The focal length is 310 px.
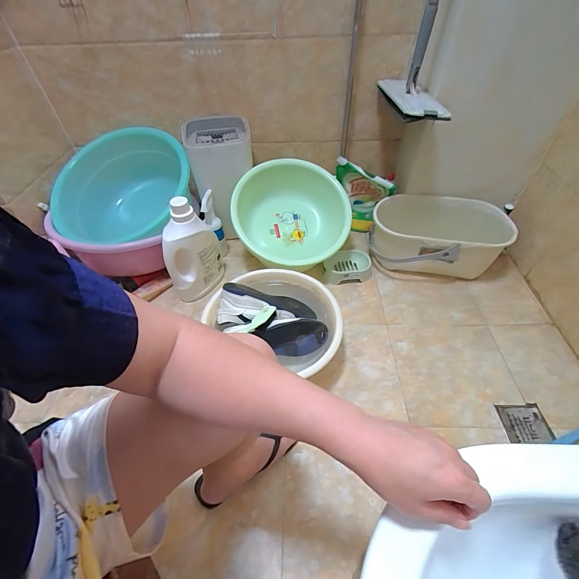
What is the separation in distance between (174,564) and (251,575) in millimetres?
144

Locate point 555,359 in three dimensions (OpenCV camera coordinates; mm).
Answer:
(671, 177, 774)

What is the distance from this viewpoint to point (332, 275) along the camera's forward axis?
0.996 meters

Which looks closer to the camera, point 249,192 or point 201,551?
point 201,551

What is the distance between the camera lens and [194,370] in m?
0.274

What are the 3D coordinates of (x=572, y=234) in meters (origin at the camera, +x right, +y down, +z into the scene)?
(0.728, -0.142, 0.787)

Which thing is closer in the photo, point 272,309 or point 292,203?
point 272,309

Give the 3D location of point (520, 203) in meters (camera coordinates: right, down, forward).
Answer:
(0.726, -0.270, 0.962)

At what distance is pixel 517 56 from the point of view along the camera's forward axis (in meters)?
0.717

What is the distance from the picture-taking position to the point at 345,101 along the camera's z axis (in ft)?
3.275

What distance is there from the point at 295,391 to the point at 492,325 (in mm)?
826

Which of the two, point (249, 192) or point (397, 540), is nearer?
point (397, 540)

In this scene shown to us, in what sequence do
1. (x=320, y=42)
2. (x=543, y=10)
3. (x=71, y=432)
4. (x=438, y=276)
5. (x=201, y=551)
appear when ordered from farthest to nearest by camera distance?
(x=438, y=276) → (x=320, y=42) → (x=543, y=10) → (x=201, y=551) → (x=71, y=432)

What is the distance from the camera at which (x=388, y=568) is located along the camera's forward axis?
0.909ft

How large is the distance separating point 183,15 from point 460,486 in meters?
1.156

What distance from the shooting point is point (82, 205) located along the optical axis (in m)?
0.955

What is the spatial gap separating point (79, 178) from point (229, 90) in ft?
1.725

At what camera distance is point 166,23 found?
2.441ft

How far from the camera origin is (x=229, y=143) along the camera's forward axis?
0.919 m

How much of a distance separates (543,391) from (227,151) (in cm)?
104.1

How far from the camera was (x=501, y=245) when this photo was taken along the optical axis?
2.779 feet

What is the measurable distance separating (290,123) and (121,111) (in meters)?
0.544

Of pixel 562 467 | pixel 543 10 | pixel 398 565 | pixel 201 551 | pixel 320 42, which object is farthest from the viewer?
pixel 320 42
